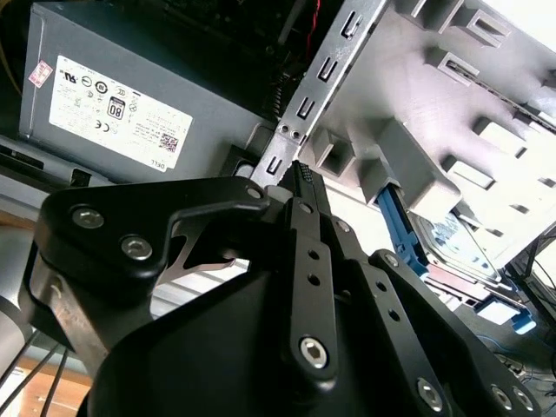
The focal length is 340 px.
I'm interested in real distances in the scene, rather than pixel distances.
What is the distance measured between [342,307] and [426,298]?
0.029m

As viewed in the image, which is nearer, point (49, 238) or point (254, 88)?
point (49, 238)

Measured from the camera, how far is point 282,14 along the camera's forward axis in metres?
0.289

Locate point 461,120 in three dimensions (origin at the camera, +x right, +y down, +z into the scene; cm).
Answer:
(18.6, -8.6, 34.3)

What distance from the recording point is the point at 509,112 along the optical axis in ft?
1.105

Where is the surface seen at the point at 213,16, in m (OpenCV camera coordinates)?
(-0.055, -0.163, 0.293)

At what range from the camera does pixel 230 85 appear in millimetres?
215

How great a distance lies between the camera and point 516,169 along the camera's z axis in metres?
0.371

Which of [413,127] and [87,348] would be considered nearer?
[87,348]

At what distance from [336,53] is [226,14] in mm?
172

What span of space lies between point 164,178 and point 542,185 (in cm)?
40.9

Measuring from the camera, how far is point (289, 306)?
0.072 metres

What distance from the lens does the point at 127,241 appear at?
2.90 inches

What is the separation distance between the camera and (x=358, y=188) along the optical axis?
39.3cm

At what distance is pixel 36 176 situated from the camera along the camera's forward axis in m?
0.211

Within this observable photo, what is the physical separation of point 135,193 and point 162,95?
4.81 inches

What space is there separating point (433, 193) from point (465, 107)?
0.518ft

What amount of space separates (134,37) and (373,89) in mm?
222

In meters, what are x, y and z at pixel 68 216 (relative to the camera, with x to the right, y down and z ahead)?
(-0.044, 0.002, 0.072)

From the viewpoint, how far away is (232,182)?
114mm

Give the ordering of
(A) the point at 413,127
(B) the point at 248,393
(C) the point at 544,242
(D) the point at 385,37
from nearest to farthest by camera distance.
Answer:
(B) the point at 248,393 < (D) the point at 385,37 < (A) the point at 413,127 < (C) the point at 544,242

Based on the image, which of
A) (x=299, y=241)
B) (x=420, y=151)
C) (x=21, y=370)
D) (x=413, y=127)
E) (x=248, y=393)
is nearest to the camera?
(x=248, y=393)

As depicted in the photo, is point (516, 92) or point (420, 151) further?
point (516, 92)
